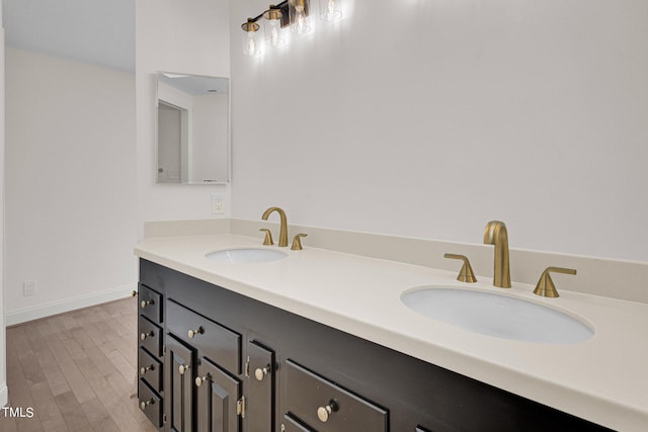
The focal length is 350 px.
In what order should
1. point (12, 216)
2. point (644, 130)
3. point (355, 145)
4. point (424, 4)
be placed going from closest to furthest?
point (644, 130)
point (424, 4)
point (355, 145)
point (12, 216)

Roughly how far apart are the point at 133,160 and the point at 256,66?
228 cm

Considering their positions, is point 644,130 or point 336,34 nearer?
point 644,130

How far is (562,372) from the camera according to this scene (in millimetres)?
488

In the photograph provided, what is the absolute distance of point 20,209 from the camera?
285 centimetres

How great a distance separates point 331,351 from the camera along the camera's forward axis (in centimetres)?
78

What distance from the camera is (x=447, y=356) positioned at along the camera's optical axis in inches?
22.5

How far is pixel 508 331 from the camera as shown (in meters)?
0.88

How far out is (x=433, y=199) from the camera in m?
1.17

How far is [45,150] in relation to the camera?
9.64 feet

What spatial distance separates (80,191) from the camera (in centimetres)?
316

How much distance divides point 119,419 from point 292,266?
130 cm

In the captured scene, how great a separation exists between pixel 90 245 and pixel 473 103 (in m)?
3.51

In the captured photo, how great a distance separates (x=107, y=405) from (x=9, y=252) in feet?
6.24

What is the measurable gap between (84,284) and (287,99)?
2.88 metres

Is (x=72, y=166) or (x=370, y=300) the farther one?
(x=72, y=166)

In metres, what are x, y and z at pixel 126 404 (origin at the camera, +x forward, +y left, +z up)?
(1.80, 1.03, -0.98)

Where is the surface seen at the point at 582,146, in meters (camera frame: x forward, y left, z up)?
(0.89, -0.67, 0.18)

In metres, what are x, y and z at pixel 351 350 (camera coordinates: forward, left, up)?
(0.74, -0.06, -0.29)

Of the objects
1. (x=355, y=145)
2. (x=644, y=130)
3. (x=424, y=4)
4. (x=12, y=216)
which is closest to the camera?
(x=644, y=130)

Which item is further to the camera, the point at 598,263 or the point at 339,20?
the point at 339,20

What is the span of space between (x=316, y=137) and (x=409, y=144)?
1.52 ft

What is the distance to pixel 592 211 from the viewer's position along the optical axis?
88 centimetres
